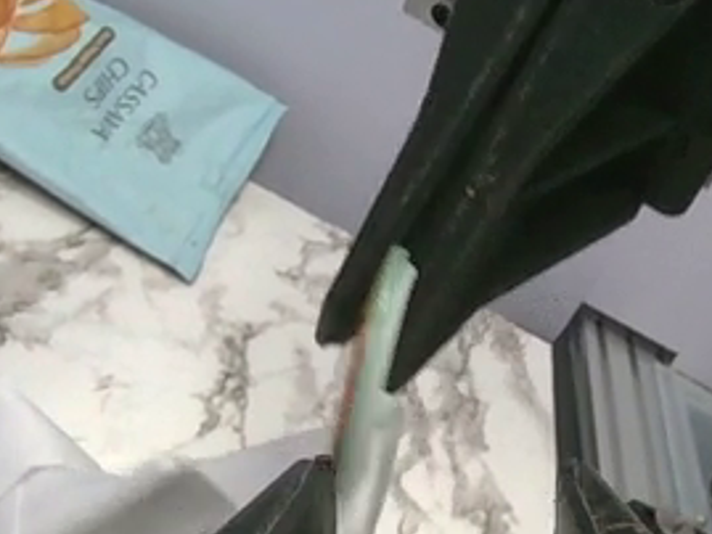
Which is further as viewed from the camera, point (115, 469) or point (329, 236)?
point (329, 236)

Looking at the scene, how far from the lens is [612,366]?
2.509ft

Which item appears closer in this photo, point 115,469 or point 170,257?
point 115,469

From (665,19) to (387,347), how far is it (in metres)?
0.070

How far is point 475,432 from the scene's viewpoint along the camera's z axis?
0.611m

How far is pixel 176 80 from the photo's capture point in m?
0.681

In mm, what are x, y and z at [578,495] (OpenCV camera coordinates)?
(27, 28, 124)

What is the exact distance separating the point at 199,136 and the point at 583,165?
0.504m

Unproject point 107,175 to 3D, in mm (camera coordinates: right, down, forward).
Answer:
(-137, -50, 606)

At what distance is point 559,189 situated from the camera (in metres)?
0.204

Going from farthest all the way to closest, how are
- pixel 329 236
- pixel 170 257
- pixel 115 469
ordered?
1. pixel 329 236
2. pixel 170 257
3. pixel 115 469

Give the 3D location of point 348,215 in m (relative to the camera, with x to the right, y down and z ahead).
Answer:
(-0.004, -0.037, 0.777)

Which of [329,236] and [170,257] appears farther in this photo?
[329,236]

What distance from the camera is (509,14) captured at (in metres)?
0.171

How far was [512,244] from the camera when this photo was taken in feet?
0.642

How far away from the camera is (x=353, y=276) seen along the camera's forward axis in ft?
0.583

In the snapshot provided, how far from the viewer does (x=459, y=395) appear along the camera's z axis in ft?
2.080

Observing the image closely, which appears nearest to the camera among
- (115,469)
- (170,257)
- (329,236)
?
(115,469)

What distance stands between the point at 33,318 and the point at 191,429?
3.56 inches

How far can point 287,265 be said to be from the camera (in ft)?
2.143

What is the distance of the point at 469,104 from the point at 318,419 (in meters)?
0.394

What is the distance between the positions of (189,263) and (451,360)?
17.6cm

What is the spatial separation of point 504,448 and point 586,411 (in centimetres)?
11.6
